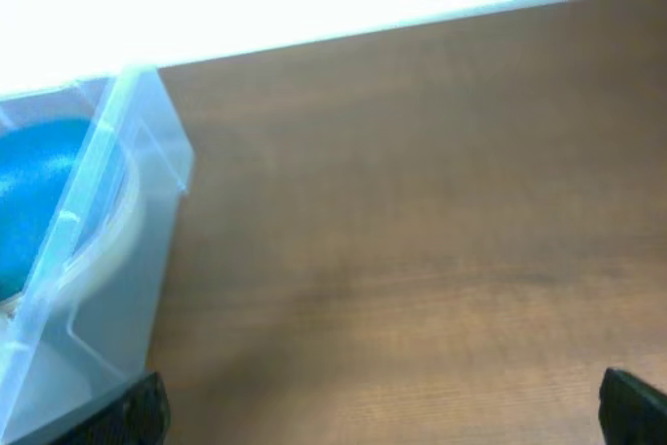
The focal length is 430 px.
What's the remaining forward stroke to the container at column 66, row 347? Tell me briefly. Approx. 12.4cm.
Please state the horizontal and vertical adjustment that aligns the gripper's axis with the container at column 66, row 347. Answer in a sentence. Move the gripper 17.8cm to the left and 8.8cm down.
